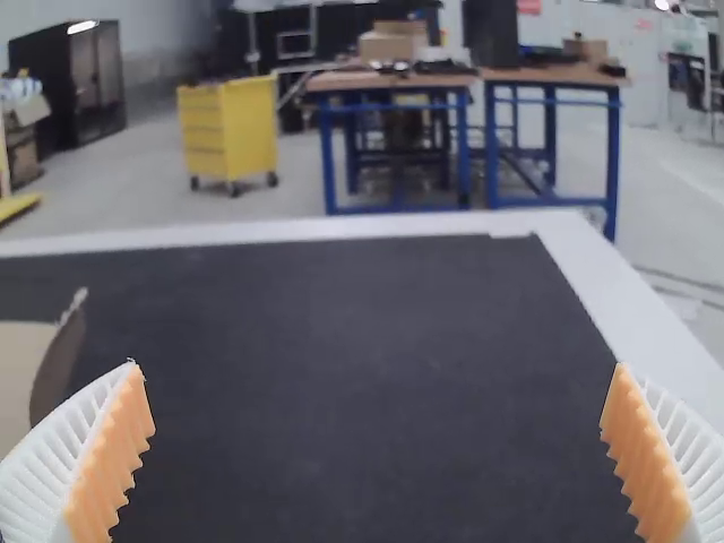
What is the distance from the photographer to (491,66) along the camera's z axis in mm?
3161

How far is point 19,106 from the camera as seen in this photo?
221.93 inches

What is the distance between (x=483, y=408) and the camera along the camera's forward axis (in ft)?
1.750

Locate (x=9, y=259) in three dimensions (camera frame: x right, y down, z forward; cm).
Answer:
(-73.6, -5.2, 106.6)

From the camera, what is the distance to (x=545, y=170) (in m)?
4.596

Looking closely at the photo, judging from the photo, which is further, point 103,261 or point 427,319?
point 103,261

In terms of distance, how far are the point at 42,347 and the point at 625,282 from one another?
2.416ft

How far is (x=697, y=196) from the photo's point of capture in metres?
4.356

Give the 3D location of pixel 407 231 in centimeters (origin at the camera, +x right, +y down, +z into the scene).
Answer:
(6.2, -9.0, 104.2)

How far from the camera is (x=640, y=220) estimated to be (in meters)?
3.792

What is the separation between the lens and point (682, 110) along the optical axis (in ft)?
21.639

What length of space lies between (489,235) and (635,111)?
6.788 meters

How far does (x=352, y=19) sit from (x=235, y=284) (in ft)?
21.135

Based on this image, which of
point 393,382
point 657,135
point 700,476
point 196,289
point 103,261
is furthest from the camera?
point 657,135

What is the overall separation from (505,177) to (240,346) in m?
4.136

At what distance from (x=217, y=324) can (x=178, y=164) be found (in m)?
5.453

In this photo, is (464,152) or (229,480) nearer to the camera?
(229,480)

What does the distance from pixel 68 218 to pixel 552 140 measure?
3.803 meters

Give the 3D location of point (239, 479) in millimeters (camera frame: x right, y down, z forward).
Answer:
(-102, 150, 453)

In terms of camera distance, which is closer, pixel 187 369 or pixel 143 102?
pixel 187 369

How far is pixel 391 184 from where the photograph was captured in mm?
4415

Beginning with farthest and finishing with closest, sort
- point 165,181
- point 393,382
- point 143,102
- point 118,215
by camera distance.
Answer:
point 143,102
point 165,181
point 118,215
point 393,382

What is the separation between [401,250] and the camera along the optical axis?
948 millimetres
